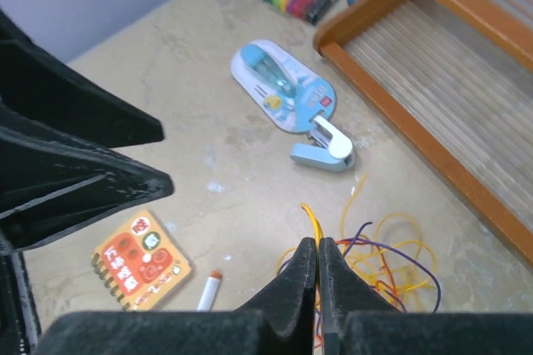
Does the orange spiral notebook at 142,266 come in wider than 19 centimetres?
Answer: no
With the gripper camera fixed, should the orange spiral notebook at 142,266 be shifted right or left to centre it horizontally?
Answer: right
